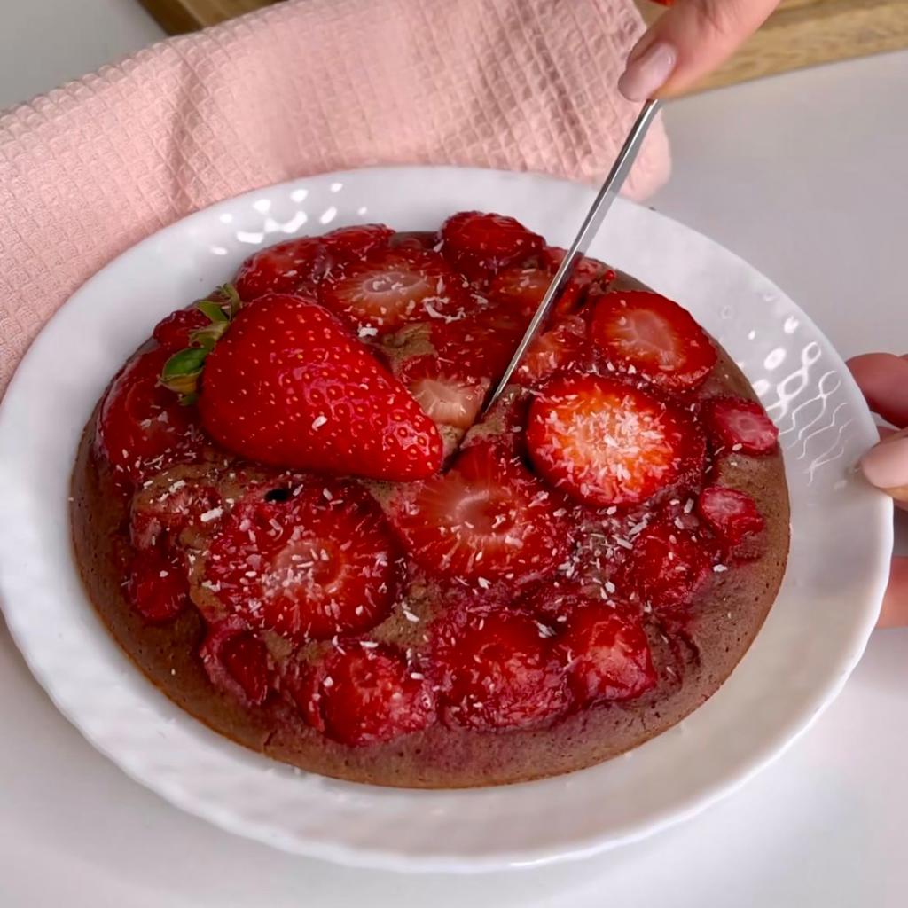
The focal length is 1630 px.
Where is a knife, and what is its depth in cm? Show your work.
Position in the image: (580, 238)
Edges: (485, 412), (656, 99)
Size in the image = √((656 - 485)² + (412 - 99)²) = 357 px
Physical size ≈ 8.0 cm
Depth = focal length × physical size / size in the image = 1630 × 8.0 / 357 = 36.5 cm
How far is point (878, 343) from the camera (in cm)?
43.9
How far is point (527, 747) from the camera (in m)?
0.329
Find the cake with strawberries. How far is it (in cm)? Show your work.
Position in the image: (431, 505)
Edges: (77, 489), (786, 528)
Size in the image = √((786 - 77)² + (528 - 489)²) = 710 px
Physical size ≈ 14.9 cm
Depth = focal length × physical size / size in the image = 1630 × 14.9 / 710 = 34.2 cm
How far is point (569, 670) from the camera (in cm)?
33.0
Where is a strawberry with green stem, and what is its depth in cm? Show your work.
Position in the image: (300, 392)
Edges: (191, 338), (442, 457)
Size in the image = √((442 - 191)² + (457 - 338)²) = 278 px
Physical size ≈ 5.7 cm
Depth = focal length × physical size / size in the image = 1630 × 5.7 / 278 = 33.4 cm
